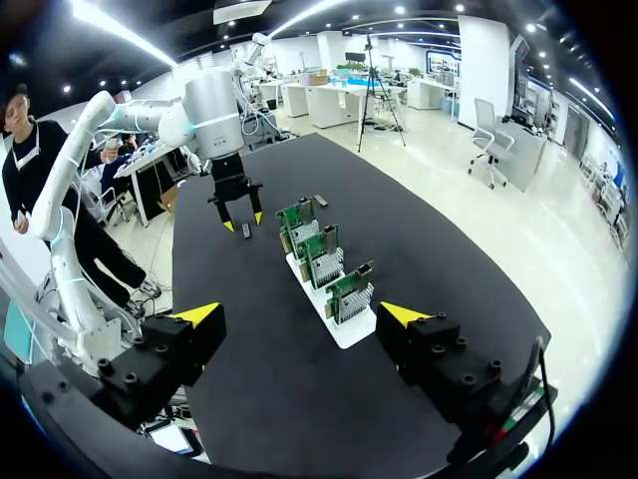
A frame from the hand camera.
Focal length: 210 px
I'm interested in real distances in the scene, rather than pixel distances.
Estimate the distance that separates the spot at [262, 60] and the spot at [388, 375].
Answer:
about 2.96 m
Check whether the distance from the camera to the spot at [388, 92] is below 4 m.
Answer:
yep
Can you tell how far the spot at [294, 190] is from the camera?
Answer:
about 0.61 m
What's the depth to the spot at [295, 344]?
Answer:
about 0.31 m
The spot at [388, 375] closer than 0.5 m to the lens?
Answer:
yep
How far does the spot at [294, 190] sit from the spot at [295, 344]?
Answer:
about 0.43 m
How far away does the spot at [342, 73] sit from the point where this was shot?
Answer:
about 3.25 m
